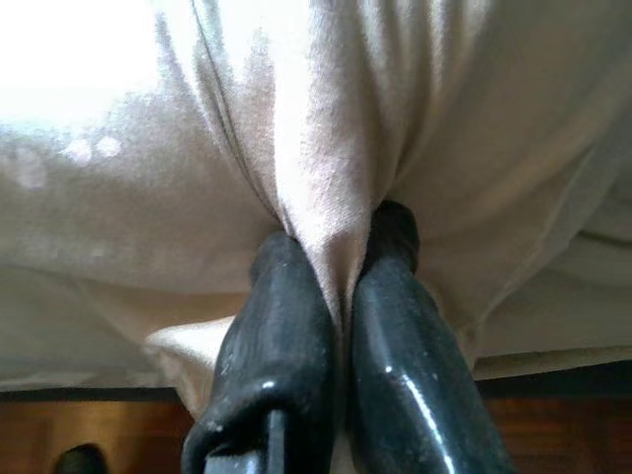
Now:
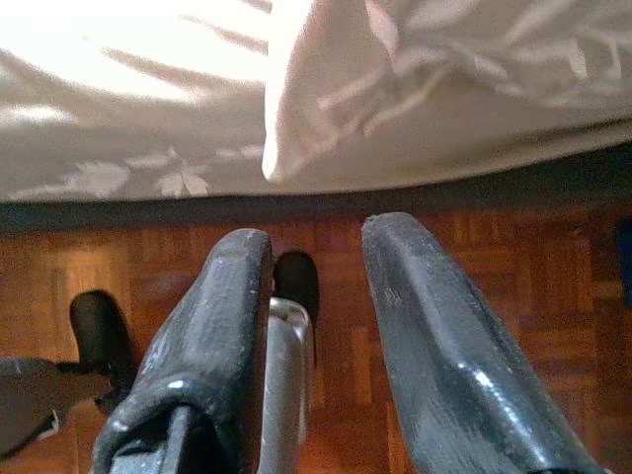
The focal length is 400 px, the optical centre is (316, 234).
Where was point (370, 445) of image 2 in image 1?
out of view
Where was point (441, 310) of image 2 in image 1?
on the gripper
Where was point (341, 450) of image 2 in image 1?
out of view
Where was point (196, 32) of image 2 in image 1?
hidden
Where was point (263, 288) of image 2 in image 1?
on the gripper
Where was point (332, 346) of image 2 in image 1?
out of view
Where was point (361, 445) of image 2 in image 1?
out of view
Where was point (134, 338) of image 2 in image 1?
out of view
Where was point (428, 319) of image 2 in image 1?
on the gripper
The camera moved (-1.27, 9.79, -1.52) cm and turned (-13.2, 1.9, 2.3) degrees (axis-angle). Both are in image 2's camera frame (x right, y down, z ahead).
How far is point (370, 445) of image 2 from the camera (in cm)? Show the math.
Match in image 1: out of view, so can't triangulate
Estimated depth ~ 74.5 cm
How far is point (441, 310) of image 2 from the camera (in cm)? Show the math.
Match in image 1: it moves with the camera, so can't triangulate
Estimated depth ~ 6.1 cm
